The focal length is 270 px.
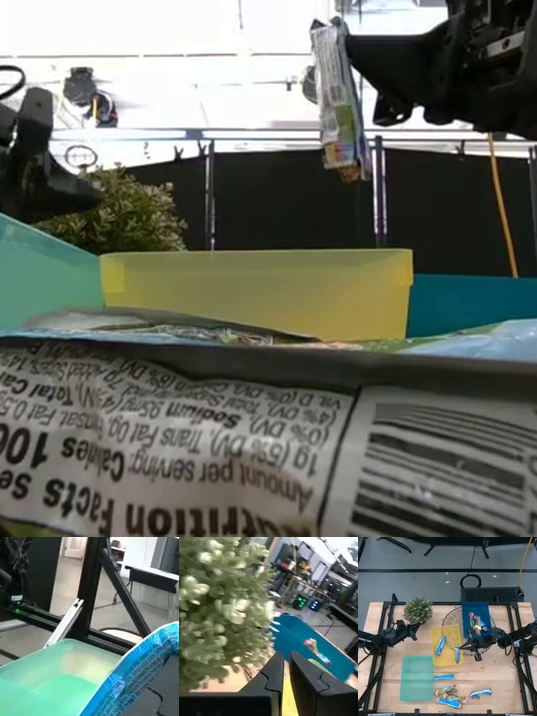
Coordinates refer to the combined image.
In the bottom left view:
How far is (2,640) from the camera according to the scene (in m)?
2.758

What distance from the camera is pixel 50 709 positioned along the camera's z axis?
34.9cm

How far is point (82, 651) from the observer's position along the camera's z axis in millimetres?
519

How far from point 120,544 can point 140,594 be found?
138.2cm

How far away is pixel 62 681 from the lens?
1.678 feet

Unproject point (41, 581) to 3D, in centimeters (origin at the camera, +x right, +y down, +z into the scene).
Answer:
(-50.8, -51.0, 323.5)

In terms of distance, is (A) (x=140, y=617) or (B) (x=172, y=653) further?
(A) (x=140, y=617)

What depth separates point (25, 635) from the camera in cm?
294.7

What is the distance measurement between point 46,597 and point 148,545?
2.375m

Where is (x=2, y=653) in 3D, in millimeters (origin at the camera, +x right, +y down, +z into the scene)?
(-694, 223, 2503)

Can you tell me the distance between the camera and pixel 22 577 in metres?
0.777

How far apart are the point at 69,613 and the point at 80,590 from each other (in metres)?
0.062

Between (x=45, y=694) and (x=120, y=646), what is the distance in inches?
10.05

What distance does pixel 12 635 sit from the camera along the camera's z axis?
2899mm

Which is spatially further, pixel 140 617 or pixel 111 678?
pixel 140 617

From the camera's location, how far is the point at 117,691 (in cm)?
10.6

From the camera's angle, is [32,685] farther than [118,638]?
No
